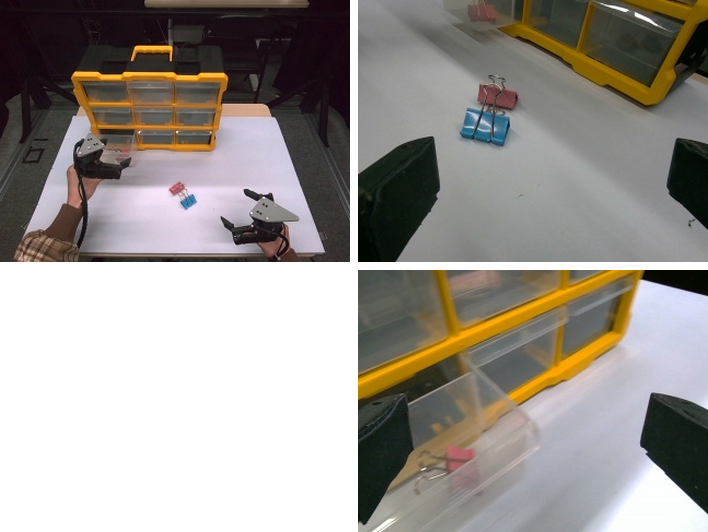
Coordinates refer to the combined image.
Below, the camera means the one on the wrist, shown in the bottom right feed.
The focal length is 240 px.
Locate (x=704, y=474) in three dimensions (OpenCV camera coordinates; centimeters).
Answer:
(4.8, 2.1, 7.1)

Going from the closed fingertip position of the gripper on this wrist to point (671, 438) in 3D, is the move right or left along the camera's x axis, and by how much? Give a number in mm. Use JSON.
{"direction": "right", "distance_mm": 46}

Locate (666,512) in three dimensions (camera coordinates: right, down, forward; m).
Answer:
(0.112, 0.093, 0.209)

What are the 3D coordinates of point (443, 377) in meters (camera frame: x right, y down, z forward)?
(-0.077, -0.020, 0.199)

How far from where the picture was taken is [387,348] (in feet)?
0.50

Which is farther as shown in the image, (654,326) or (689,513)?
(654,326)

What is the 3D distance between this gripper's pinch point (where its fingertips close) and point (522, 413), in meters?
0.04

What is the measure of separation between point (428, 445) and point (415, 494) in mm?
51

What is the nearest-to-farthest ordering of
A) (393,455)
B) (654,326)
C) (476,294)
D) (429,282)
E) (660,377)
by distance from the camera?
(393,455) < (429,282) < (476,294) < (660,377) < (654,326)

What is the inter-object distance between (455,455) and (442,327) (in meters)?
0.12

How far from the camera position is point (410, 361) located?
0.16m

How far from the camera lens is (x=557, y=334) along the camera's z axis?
272 millimetres

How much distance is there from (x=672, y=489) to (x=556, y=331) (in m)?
0.19

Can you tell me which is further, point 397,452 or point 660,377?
point 660,377

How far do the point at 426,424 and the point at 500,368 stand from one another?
91mm

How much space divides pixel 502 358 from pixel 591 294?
123 millimetres

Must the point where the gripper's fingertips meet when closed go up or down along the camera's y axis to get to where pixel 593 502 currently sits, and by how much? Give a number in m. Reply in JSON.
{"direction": "down", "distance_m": 0.081}

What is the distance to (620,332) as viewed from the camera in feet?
1.17

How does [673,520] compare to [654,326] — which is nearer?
[673,520]

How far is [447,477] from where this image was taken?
0.404 ft

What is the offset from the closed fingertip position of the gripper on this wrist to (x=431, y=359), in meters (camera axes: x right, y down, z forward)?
(-0.075, -0.039, 0.058)

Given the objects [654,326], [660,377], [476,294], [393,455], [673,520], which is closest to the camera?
[393,455]

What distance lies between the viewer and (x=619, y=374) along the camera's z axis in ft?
1.09

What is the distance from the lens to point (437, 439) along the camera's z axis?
20.4 cm

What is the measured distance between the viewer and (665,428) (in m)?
0.08

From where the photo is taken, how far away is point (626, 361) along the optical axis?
353 millimetres

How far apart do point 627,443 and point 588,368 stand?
0.13m
